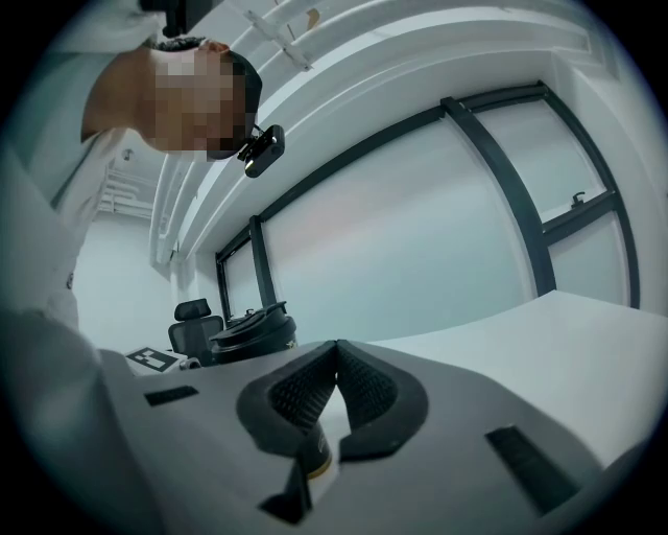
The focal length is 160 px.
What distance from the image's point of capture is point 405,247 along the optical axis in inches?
30.69

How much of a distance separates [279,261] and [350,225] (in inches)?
25.42

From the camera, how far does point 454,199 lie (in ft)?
2.142

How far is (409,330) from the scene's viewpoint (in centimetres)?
75.4

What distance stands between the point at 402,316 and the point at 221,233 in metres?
1.711

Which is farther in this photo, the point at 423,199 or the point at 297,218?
the point at 297,218

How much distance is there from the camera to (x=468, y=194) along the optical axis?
61.6 cm

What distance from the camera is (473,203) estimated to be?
604mm

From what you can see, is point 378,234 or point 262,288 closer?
point 378,234

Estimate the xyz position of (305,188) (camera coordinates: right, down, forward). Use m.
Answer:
(-0.225, -0.559, 1.092)

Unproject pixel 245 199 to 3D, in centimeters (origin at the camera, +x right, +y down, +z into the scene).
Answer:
(-68.0, -49.4, 105.5)

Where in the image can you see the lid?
(251, 332)

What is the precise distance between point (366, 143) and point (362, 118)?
6.93 inches

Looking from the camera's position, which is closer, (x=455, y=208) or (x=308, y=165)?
(x=455, y=208)

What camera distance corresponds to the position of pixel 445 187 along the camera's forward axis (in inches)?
26.54

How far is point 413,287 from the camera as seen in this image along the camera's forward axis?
2.475ft

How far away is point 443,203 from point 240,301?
187.3 cm

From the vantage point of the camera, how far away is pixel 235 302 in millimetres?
1542
